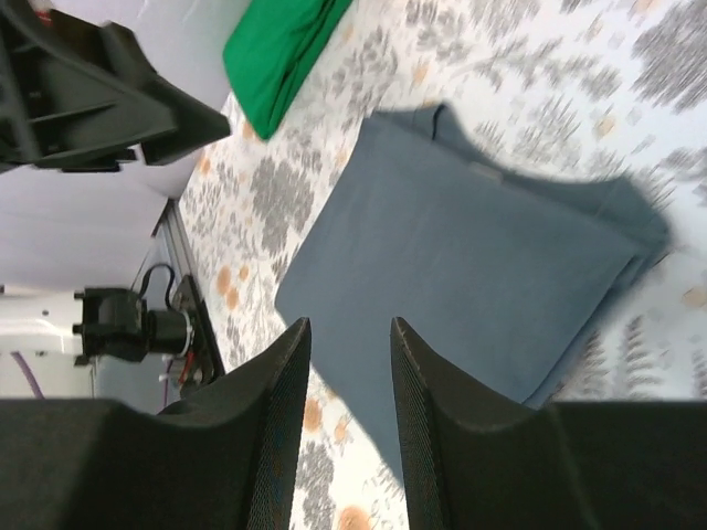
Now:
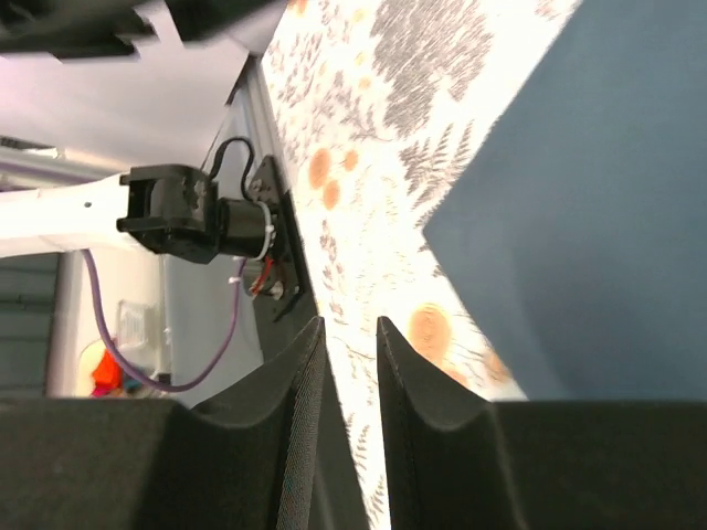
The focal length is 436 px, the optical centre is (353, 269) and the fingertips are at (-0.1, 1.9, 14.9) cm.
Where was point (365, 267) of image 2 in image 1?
[255, 346]
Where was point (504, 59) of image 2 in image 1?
[318, 208]
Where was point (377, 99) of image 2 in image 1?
[256, 232]
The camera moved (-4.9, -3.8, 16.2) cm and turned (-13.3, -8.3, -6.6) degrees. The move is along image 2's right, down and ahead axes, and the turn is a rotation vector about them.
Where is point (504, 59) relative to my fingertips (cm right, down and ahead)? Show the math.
Same point in image 1: (318, 208)
Lens distortion: small
Without the rotation = (318, 208) rotated by (13.3, 8.3, 6.6) degrees = (395, 99)
Disparity in x = 395 - 504 = -109 px
Pixels from centre = 395 - 353 = 42 px
Depth = (focal length * move right - pixels from centre * move ahead) / disparity = (436 * (-4.9) - 42 * 16.2) / (-109) = (-2136.4 - 680.4) / (-109) = -2816.8 / (-109) = 25.8 cm
Right of the camera: about 9.1 cm
Down from the camera: about -12.7 cm
Offset = (right, down, depth) - fingertips = (9.1, -12.7, 25.8) - (-0.1, 1.9, 14.9) = (9.2, -14.6, 10.9) cm
Between the fingers? no
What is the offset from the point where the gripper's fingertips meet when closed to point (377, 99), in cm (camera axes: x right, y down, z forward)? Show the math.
Same point in image 1: (256, 232)
Lens distortion: small
Without the rotation = (256, 232) rotated by (13.3, 8.3, 6.6) degrees = (329, 120)
Disparity in x = 329 - 377 = -48 px
Pixels from centre = 329 - 353 = -24 px
Depth = (focal length * move right - pixels from centre * move ahead) / disparity = (436 * (-4.9) - (-24) * 16.2) / (-48) = (-2136.4 - (-388.8)) / (-48) = -1747.6 / (-48) = 36.4 cm
Right of the camera = (x - centre x) * depth / focal length = (377 - 353) * 36.4 / 436 = 2.0 cm
Down from the camera = (y - centre y) * depth / focal length = (99 - 269) * 36.4 / 436 = -14.2 cm
Offset = (right, down, depth) - fingertips = (2.0, -14.2, 36.4) - (-0.1, 1.9, 14.9) = (2.1, -16.1, 21.5) cm
Between the fingers? no
